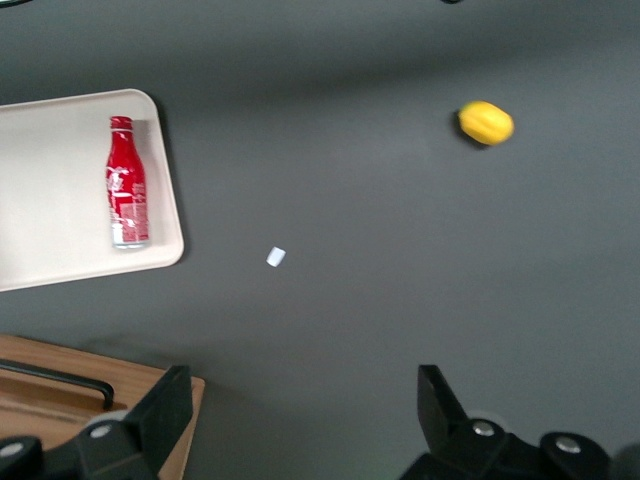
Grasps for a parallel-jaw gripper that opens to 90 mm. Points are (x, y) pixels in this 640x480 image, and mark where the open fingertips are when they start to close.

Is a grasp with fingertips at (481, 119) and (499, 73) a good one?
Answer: No

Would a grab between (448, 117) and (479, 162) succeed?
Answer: No

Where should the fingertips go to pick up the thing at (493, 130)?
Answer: [[469, 145], [493, 102]]

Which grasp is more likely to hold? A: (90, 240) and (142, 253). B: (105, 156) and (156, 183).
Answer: B

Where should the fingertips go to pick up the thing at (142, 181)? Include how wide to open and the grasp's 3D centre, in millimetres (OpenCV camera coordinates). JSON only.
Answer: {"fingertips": [[103, 175], [156, 188]], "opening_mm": 80, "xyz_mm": [-294, -89, 581]}

